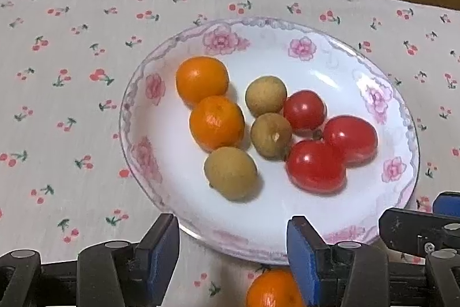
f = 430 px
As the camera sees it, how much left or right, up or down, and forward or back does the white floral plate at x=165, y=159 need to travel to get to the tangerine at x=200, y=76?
Right 0.8 in; up 2.0 in; forward 0.5 in

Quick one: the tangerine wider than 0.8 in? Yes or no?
Yes

